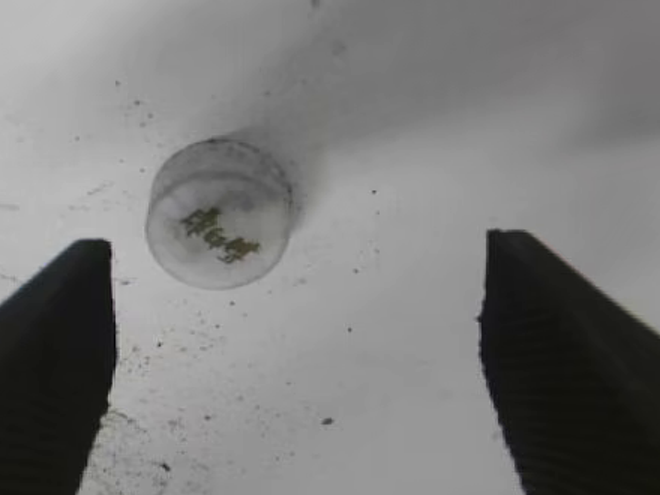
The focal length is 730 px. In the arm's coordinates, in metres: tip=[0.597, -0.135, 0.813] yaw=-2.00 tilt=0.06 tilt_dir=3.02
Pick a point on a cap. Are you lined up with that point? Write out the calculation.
Cap: at (219, 213)
Going straight down, the gripper lands at: (298, 193)
Error right in the image: about -0.015 m
Error up in the image: about 0.000 m
Image right, in the arm's axes = (cos(yaw), sin(yaw)) = (cos(-2.00), sin(-2.00)) = (-0.416, -0.909)
Image up, in the arm's axes = (-sin(yaw), cos(yaw)) = (0.909, -0.416)
Move = error right * image right + error up * image up = -0.015 * (-0.416, -0.909) + 0.000 * (0.909, -0.416) = (0.006, 0.014) m
New position = tip + move = (0.597, -0.135) + (0.006, 0.014) = (0.603, -0.121) m
Distance to move = sqrt(0.006^2 + 0.014^2) = 0.015 m
Lined up (within 0.02 m)? 0.015 < 0.02, so yes
